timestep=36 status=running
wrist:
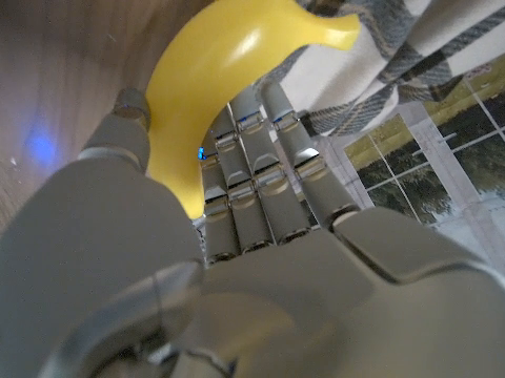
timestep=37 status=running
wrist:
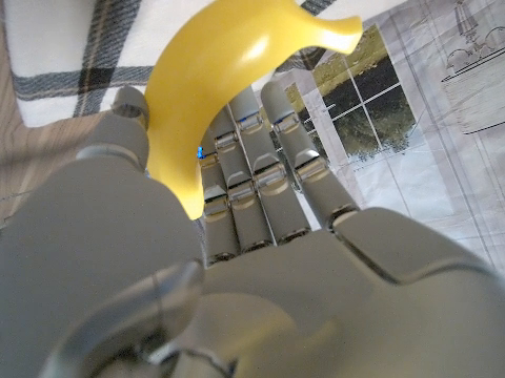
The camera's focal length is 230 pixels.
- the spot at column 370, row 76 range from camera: 22 in.
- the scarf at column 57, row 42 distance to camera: 7 in.
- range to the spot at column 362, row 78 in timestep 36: 11 in.
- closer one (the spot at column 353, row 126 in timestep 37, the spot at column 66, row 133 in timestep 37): The spot at column 66, row 133 in timestep 37.
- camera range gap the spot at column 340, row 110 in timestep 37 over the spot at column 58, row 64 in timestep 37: 16 in.
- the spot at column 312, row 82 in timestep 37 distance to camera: 24 in.
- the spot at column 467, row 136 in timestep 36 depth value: 21 in.
